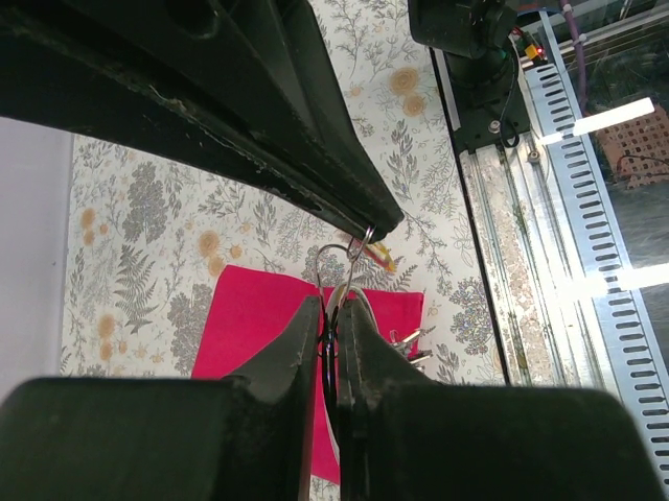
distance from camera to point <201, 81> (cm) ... 8.2
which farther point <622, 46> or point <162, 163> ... point <162, 163>
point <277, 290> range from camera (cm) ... 52.0
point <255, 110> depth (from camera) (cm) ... 9.0
